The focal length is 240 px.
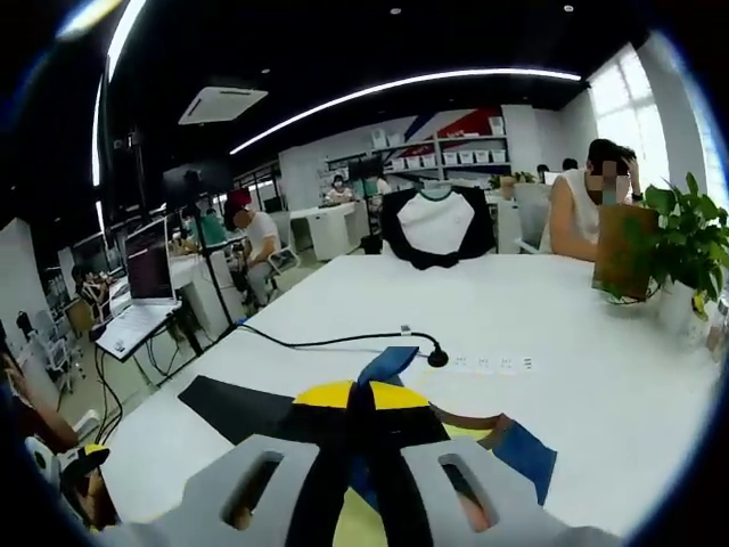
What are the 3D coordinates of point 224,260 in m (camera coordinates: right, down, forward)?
(-1.271, -0.113, 1.977)

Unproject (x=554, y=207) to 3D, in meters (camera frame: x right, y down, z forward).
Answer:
(0.815, -0.274, 0.752)

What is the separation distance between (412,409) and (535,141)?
16.982ft

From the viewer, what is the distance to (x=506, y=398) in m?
0.274

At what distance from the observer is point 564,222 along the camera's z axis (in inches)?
26.97

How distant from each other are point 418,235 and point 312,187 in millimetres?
5528

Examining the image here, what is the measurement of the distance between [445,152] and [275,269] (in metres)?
3.981

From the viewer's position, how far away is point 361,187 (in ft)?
12.217

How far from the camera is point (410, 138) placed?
177.39 inches

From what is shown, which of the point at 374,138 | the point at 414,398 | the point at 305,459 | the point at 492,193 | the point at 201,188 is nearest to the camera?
the point at 305,459

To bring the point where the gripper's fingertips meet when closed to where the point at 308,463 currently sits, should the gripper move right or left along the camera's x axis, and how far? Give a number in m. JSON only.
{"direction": "left", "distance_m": 0.025}

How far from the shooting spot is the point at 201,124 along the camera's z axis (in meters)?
2.527

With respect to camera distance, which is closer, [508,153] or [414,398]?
[414,398]

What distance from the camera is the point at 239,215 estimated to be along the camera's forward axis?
77.15 inches

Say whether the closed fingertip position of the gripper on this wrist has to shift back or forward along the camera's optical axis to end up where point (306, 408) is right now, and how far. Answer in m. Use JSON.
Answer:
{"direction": "back", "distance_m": 0.051}

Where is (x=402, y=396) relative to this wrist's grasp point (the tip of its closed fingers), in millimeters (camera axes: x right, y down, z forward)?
(5, -5, -39)

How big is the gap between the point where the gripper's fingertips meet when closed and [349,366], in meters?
0.319

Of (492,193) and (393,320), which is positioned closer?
(393,320)

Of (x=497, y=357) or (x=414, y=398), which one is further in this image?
(x=497, y=357)

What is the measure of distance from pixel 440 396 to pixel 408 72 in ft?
12.250

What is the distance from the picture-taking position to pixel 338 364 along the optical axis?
43.0 centimetres

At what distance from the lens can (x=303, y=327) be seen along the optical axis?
0.575m

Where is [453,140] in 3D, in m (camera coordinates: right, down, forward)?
(1.818, -2.610, 3.999)

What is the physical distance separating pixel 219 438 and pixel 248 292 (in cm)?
219.7

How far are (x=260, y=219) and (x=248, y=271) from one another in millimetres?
490

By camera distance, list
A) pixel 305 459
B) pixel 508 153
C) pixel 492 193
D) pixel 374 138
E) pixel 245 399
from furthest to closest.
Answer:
pixel 374 138 → pixel 508 153 → pixel 492 193 → pixel 245 399 → pixel 305 459

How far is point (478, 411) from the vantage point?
0.269 meters
